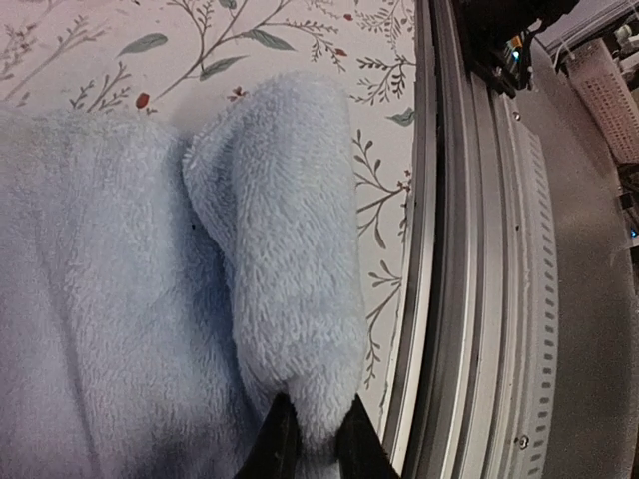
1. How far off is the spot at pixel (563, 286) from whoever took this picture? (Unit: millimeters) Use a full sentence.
The spot at pixel (563, 286) is at a depth of 242 mm.
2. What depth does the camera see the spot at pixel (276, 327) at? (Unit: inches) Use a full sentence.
The estimated depth of the spot at pixel (276, 327) from the camera is 3.2 in.
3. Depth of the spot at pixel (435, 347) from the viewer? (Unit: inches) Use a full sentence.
The spot at pixel (435, 347) lies at roughly 7.0 in from the camera.
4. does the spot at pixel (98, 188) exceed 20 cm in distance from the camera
Nope
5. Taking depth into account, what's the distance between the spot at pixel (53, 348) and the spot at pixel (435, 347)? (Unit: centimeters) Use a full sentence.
A straight line from the spot at pixel (53, 348) to the spot at pixel (435, 347) would be 18.1 cm long.
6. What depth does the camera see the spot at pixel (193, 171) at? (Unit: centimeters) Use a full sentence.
The distance between the lens and the spot at pixel (193, 171) is 10.1 cm.
